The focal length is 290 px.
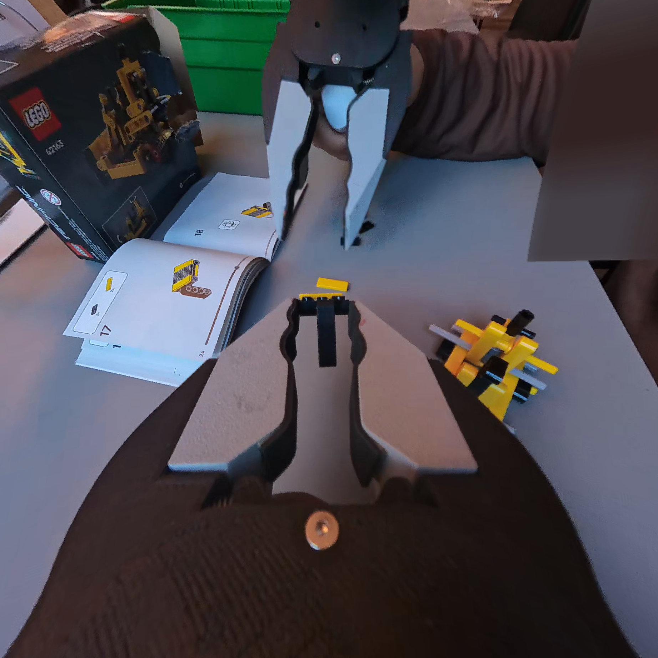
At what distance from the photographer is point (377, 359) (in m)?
0.095

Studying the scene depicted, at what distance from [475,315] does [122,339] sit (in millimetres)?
238

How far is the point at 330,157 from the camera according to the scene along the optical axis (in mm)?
333

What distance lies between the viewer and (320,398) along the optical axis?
0.179m

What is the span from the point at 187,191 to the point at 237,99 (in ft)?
0.617

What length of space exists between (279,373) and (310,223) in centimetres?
21.4

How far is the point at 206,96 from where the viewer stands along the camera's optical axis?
0.387 m

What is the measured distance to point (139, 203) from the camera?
9.53 inches

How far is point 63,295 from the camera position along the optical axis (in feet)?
0.739

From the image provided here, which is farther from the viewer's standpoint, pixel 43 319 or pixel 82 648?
pixel 43 319

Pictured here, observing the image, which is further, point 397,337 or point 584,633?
point 397,337

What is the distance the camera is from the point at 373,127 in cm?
19.1

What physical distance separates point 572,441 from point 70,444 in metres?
0.286

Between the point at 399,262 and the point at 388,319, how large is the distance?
0.059m

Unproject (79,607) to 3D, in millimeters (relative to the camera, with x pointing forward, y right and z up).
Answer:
(44, -39, -43)

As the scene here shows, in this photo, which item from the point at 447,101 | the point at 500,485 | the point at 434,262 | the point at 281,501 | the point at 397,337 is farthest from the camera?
the point at 447,101

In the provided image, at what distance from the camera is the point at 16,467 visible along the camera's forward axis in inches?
6.23

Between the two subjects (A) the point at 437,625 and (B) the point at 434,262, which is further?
(B) the point at 434,262

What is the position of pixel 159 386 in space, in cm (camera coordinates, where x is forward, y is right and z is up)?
(18.3, -10.9, -3.7)

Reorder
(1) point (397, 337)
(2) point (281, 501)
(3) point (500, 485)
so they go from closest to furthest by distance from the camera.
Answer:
(3) point (500, 485) → (1) point (397, 337) → (2) point (281, 501)

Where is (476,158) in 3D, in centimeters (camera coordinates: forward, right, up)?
(31.9, 16.2, 18.8)

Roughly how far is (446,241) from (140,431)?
25.9 centimetres

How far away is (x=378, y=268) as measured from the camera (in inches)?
9.37
